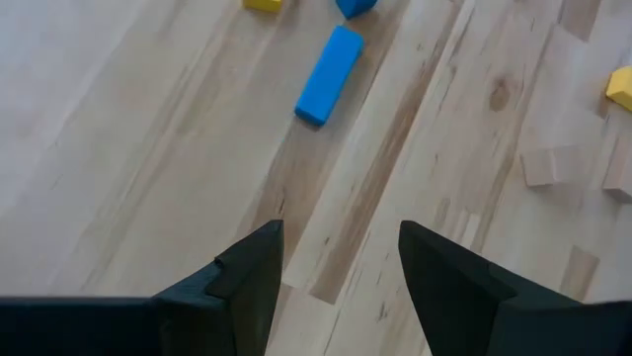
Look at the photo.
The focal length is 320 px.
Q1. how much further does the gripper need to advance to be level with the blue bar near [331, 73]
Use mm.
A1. 153 mm

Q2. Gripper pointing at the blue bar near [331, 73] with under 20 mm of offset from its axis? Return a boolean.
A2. False

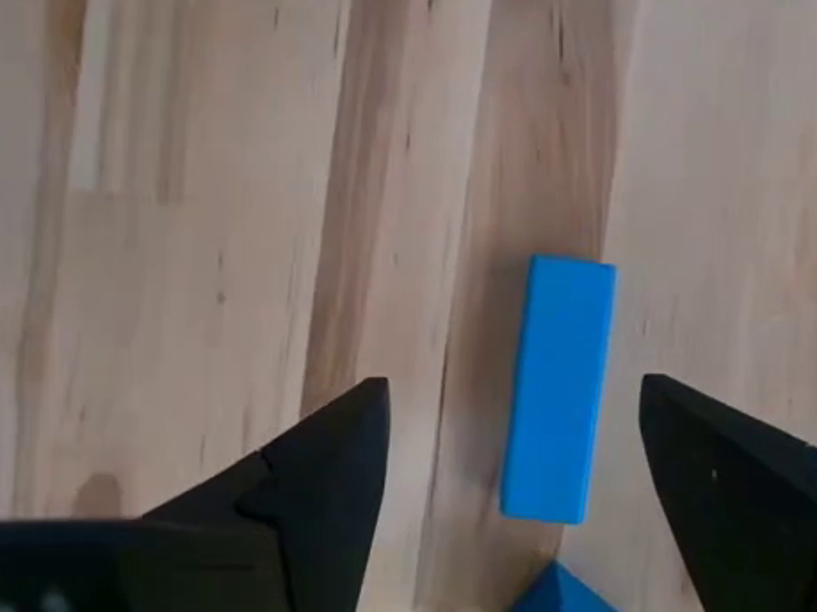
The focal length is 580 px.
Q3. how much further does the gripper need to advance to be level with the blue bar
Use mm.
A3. 50 mm

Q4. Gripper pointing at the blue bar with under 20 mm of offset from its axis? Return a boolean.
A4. False

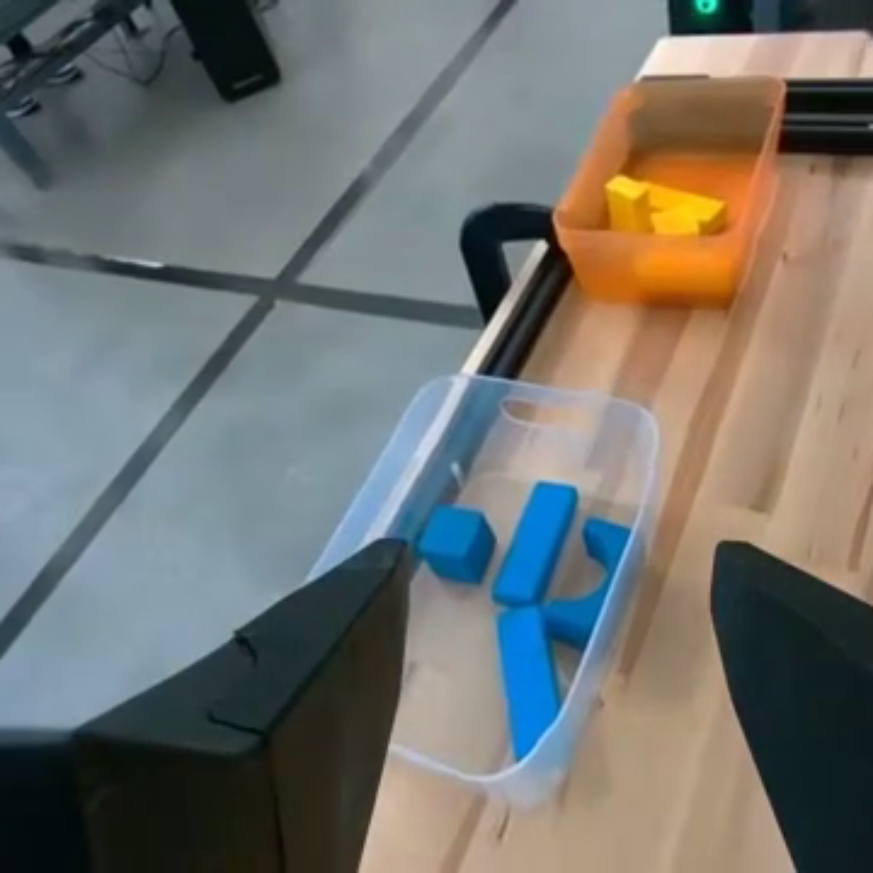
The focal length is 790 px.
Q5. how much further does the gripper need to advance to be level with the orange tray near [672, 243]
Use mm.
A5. 430 mm

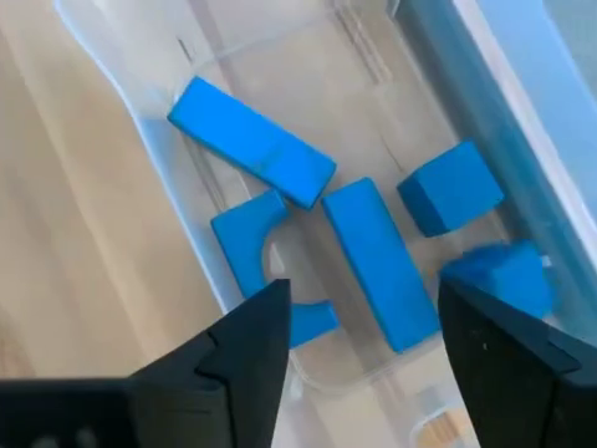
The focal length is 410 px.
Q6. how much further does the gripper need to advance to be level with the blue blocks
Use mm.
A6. 66 mm

